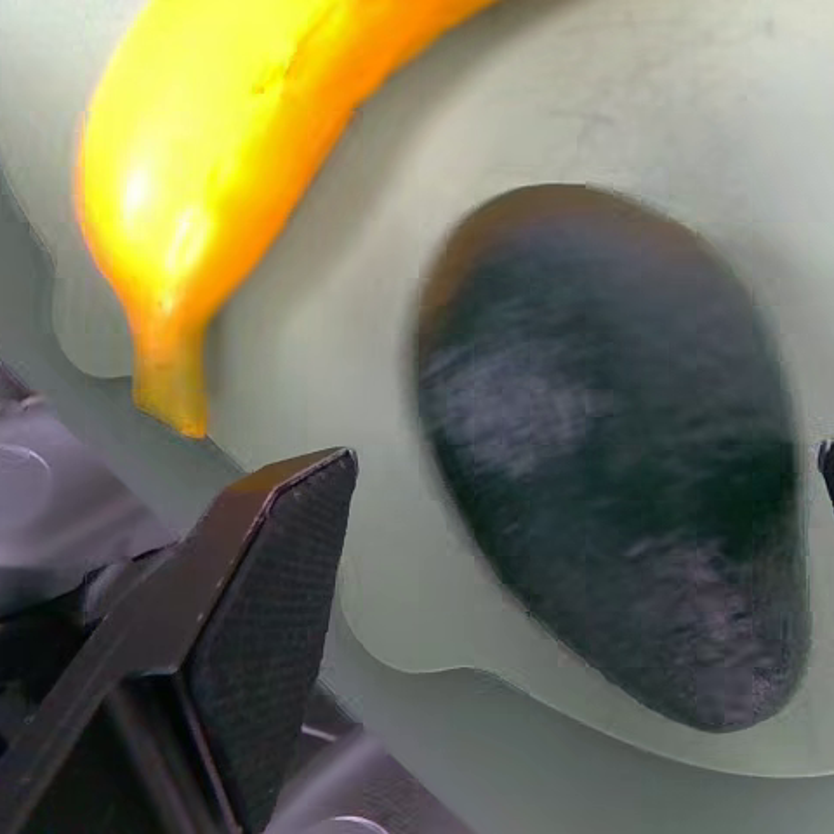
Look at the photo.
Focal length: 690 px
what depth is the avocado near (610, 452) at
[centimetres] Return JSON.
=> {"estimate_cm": 8.7}
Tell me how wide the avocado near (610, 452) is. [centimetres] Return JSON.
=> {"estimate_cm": 5.1}
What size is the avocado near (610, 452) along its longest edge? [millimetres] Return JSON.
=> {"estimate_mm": 86}
